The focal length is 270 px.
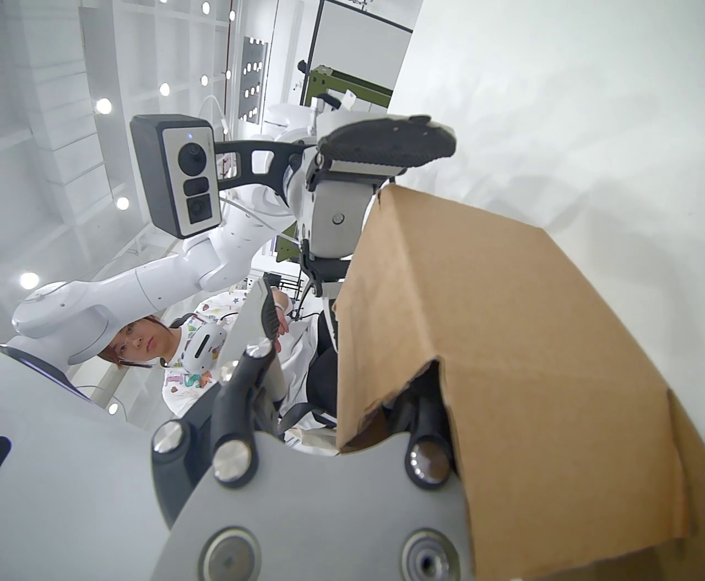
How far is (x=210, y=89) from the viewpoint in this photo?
18.254ft

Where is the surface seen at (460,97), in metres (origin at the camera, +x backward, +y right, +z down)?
(-0.213, 0.095, -0.149)

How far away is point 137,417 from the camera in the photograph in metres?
4.05

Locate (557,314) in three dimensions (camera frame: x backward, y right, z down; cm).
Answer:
(-7.1, 6.0, 1.1)

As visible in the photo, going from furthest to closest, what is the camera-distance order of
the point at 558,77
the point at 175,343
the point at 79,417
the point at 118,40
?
the point at 118,40, the point at 175,343, the point at 79,417, the point at 558,77

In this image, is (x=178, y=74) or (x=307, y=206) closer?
(x=307, y=206)

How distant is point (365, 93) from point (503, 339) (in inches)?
32.53

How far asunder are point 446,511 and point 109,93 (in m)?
6.08

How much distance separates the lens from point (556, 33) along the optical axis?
12.3 centimetres

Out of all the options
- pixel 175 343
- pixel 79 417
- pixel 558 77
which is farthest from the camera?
pixel 175 343

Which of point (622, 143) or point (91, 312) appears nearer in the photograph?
point (622, 143)

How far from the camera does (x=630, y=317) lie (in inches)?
3.09

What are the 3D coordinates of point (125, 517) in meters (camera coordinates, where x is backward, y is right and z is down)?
(-0.286, -0.276, 0.303)

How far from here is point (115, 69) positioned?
3.62 metres

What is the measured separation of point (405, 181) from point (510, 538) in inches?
12.13

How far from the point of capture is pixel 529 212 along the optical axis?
0.13m

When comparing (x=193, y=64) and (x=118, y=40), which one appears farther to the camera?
(x=193, y=64)

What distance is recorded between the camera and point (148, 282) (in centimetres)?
44.1

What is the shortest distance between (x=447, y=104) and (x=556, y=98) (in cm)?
13.1

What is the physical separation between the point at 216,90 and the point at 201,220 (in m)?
7.50

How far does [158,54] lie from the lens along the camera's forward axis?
4.14 metres

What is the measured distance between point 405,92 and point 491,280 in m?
0.39

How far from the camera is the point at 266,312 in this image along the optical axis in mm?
103
